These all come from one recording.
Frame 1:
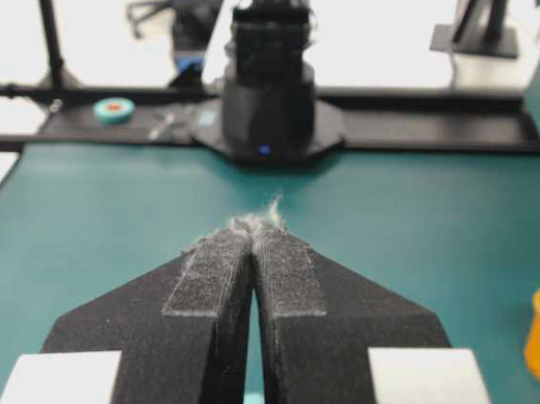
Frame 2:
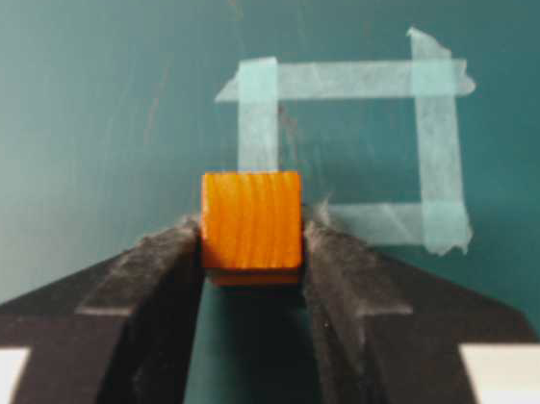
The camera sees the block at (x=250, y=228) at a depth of 14.5 cm.
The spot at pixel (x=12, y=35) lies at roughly 20.0 cm from the camera.
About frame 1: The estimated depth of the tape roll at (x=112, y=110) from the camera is 87.9 cm.
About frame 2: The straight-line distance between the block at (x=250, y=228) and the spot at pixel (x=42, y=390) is 7.4 cm.
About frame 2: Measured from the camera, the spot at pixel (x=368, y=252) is 12.3 cm away.
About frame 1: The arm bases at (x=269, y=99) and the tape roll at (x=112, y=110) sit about 25.4 cm from each other.
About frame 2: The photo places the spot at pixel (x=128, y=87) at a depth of 19.4 cm.
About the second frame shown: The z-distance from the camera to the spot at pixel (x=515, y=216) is 18.1 cm.
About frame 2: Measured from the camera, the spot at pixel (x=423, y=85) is 19.3 cm away.
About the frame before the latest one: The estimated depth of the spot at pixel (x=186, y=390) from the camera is 7.9 cm.
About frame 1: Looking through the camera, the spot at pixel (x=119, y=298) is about 9.7 cm away.
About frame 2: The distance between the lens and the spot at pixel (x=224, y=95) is 19.3 cm.
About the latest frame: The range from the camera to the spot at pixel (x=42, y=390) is 7.7 cm.
